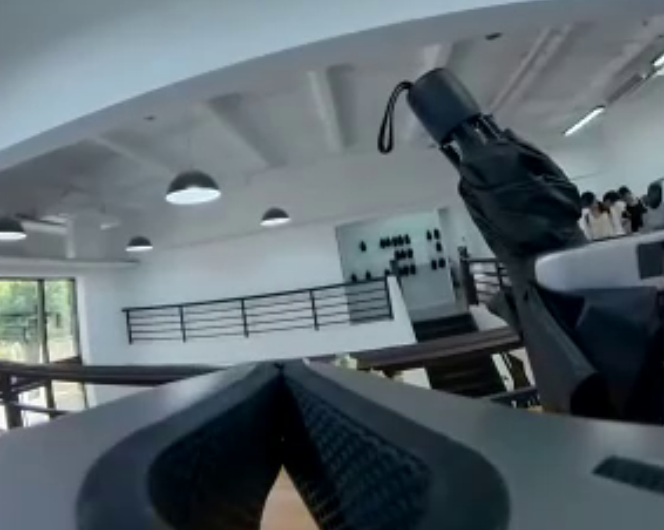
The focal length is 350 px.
Judging by eye, the point at (317, 146) is 5.80 m from the camera.
Measured point to point, the point at (69, 71) and the point at (160, 315) are 5.99 m apart.
Seen from the camera, the point at (160, 315) lies at a depth of 6.47 m.
